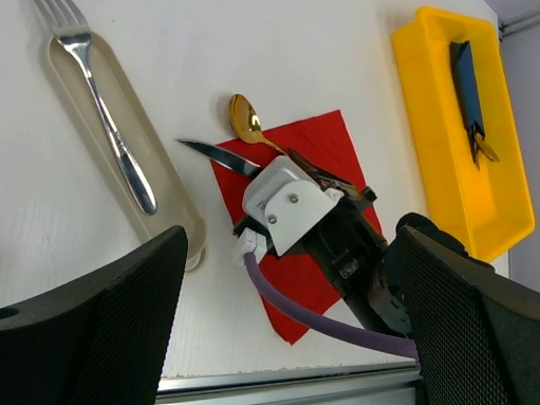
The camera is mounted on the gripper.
Turned upside down by a half turn, would the image show the fork @ (69, 26) in its right half?
yes
To move the view from the silver knife @ (228, 159) over to the fork @ (69, 26), should the frame pan right or left?
left
Measuring the gold spoon @ (245, 122)'s sideways offset from the gripper along the camera's right-to-left axis, is it positive or negative?
positive
